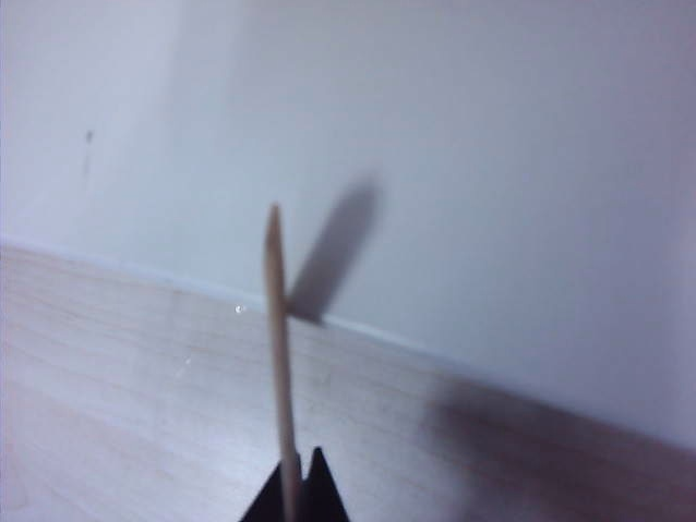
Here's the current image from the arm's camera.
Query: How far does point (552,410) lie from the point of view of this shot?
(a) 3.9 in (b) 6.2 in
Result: a
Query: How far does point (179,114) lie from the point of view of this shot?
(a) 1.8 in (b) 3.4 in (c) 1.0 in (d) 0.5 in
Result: b
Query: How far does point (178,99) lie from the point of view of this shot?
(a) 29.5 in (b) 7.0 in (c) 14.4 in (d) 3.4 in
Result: d
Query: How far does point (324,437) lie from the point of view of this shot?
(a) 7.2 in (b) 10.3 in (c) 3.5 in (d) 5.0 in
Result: d
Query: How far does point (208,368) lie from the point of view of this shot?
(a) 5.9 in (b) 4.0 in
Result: a
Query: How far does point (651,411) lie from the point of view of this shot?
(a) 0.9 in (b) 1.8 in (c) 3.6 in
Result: b
